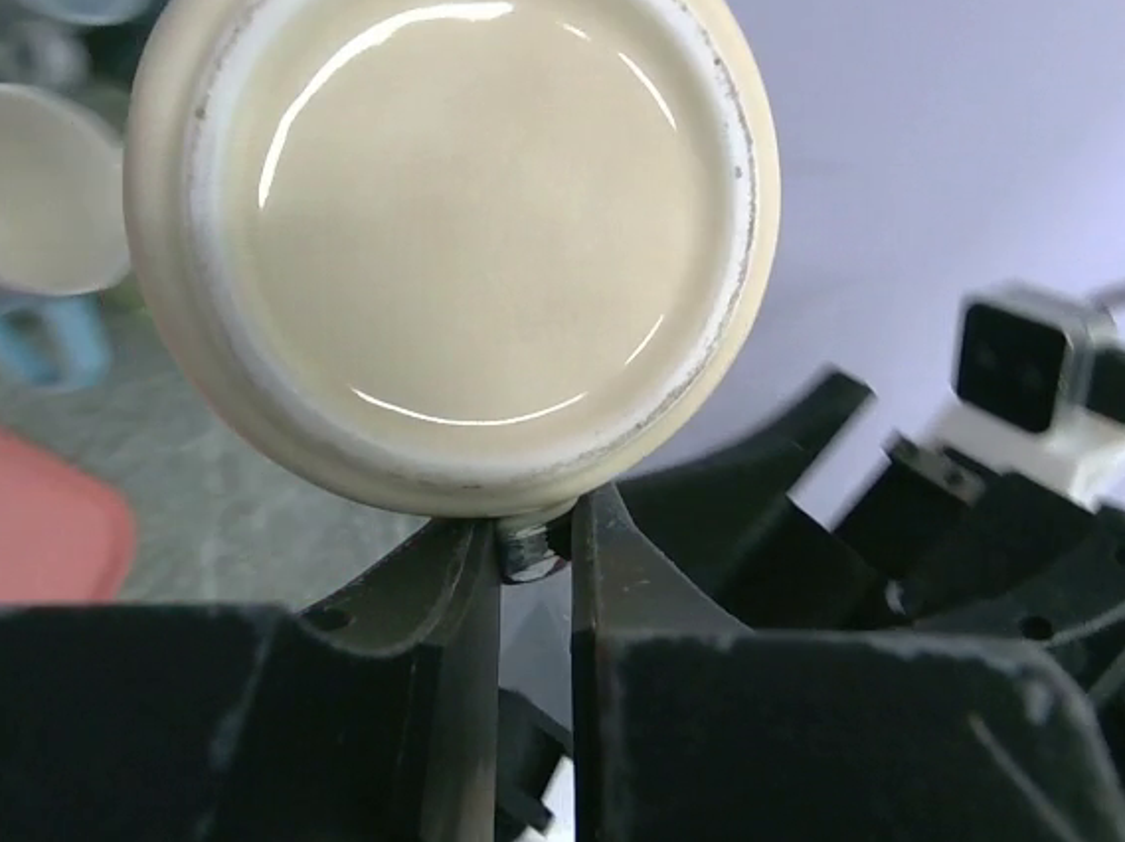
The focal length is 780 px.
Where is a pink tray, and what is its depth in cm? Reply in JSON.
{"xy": [40, 530], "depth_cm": 37.6}
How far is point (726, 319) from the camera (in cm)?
10.9
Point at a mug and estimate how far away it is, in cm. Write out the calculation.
Pixel: (36, 240)
Endpoints: (37, 89), (37, 386)
Size in pixels = 386 - 89 = 297 px
True size: about 12.4 cm
Distance = focal length * true size / size in pixels = 780 * 12.4 / 297 = 32.6 cm
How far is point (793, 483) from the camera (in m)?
0.286
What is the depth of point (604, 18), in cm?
9.5
